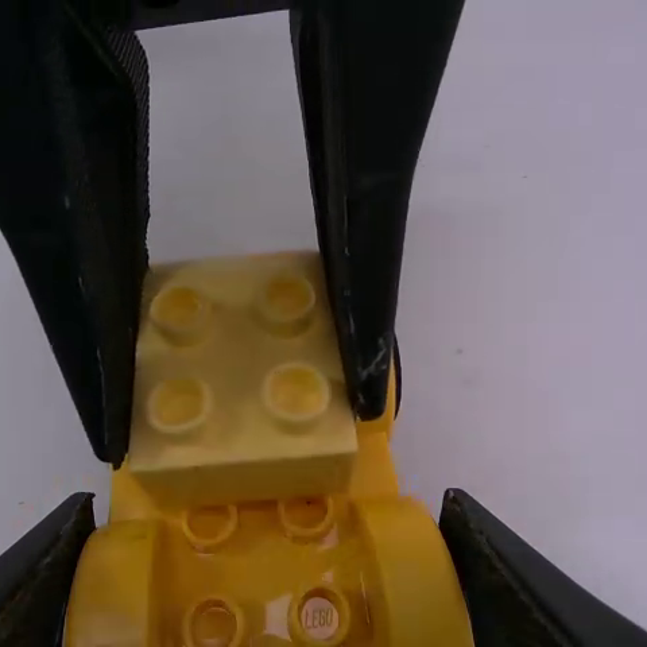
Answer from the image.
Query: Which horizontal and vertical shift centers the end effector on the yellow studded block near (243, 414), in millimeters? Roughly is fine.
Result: left: 5 mm, up: 28 mm
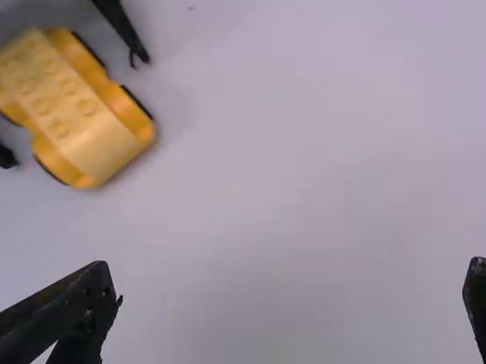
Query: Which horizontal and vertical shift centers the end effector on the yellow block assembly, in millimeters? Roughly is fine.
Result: left: 125 mm, up: 19 mm
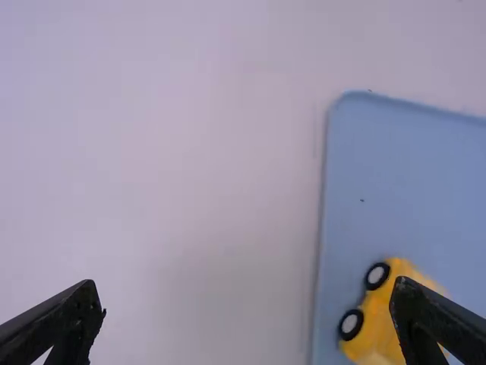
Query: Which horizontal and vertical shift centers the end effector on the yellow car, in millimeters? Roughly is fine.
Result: right: 98 mm, down: 142 mm
